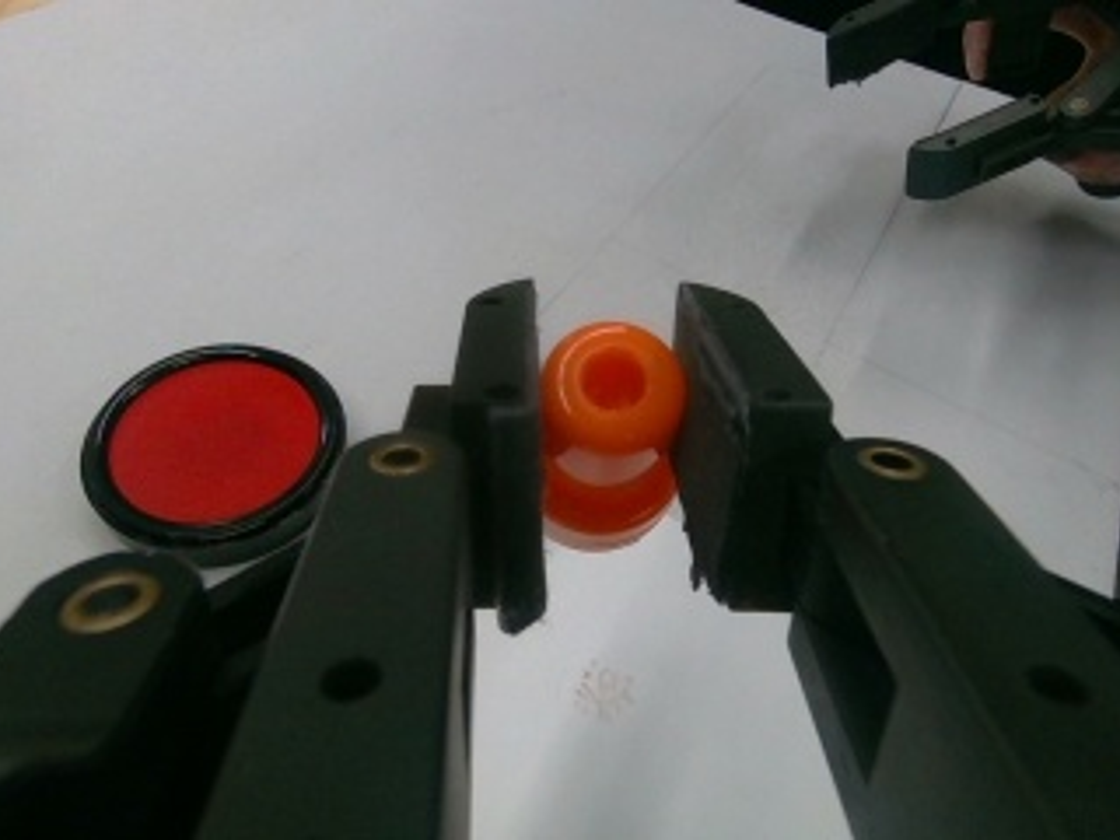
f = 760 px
Query: If you average the pixel positions of the orange plastic stamp and the red disc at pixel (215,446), is the result to the left or right of the red disc?
Result: Right
Query: A robot computes the horizontal offset from the orange plastic stamp to the red disc in image pixels, with x increasing rightward. Is that offset positive or negative?
Result: Negative
Query: If the orange plastic stamp and the red disc swapped places, would the orange plastic stamp end up farther from the camera than it is now?
Result: Yes
Query: Assuming the red disc and the orange plastic stamp were identical in real size, which would cover fewer pixels, the orange plastic stamp or the red disc?
Result: The red disc
